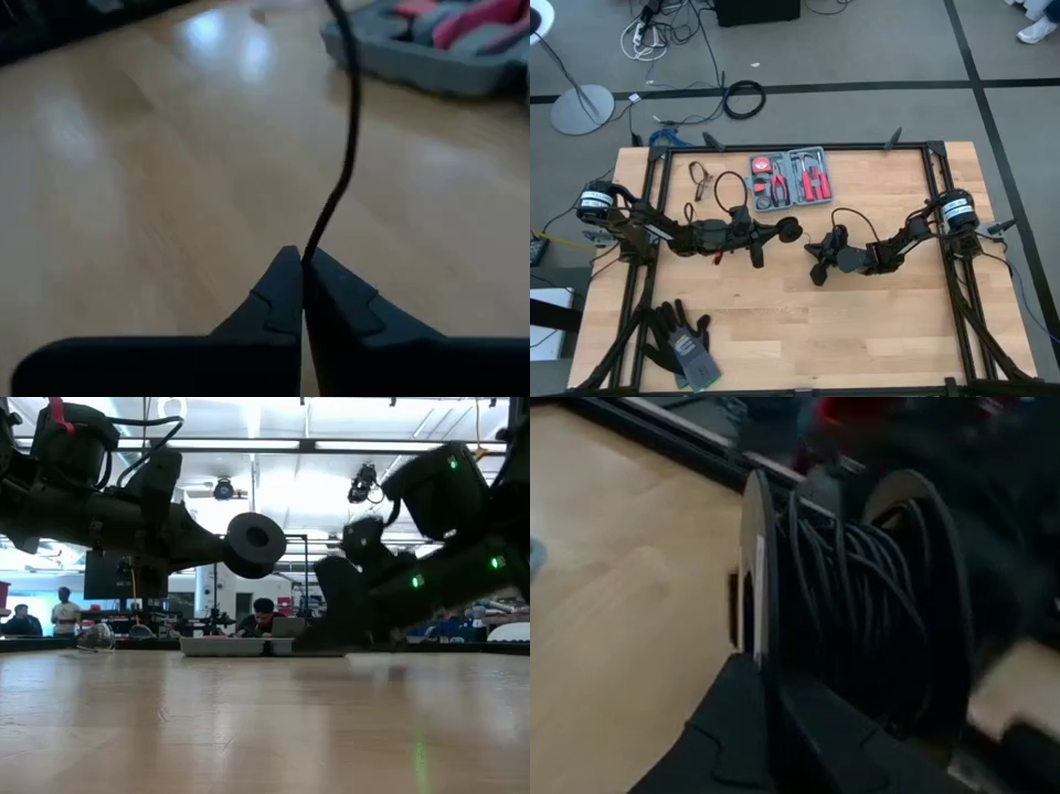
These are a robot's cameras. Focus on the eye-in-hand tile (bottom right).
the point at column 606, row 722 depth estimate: 25 cm.
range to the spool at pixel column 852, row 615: 12 cm.
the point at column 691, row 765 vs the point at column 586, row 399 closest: The point at column 691, row 765.
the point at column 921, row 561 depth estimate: 14 cm.
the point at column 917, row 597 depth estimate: 13 cm.
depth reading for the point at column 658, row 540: 42 cm.
